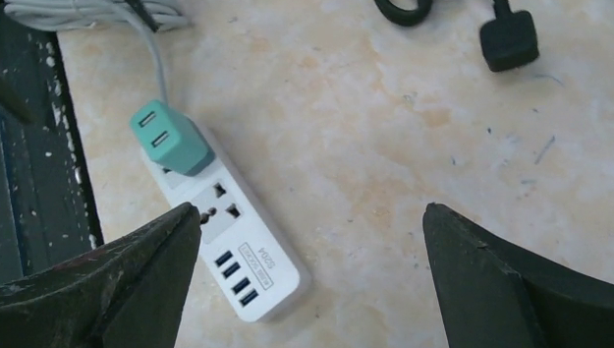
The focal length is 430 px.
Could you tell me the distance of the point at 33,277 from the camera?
87 millimetres

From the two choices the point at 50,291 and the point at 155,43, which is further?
the point at 155,43

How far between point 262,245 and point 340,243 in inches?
2.21

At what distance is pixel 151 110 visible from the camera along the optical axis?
0.274m

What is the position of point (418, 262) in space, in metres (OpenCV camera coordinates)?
(0.075, 0.060, 0.288)

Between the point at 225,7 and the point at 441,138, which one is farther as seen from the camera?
the point at 225,7

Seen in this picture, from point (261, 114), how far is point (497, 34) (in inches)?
7.23

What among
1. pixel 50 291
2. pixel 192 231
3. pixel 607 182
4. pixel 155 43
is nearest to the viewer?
pixel 50 291

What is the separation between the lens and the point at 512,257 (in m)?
0.095

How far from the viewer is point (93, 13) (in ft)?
1.186

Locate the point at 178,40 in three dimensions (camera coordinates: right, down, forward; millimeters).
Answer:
(-115, -119, 380)

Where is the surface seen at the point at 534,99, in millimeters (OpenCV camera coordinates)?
(164, -53, 295)

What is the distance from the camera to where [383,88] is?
1.060 feet

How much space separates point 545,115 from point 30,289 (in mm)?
310

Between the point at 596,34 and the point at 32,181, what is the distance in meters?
0.469

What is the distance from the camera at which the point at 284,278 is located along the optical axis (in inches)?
10.83

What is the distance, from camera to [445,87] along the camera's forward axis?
312 millimetres

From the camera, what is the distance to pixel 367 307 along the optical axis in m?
0.289

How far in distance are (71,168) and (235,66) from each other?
0.166 metres

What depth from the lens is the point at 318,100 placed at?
0.334m

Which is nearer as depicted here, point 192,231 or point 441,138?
point 192,231

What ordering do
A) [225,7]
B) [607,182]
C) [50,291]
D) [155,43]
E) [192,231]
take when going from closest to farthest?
[50,291] → [192,231] → [607,182] → [155,43] → [225,7]

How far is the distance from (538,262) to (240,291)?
21.8cm
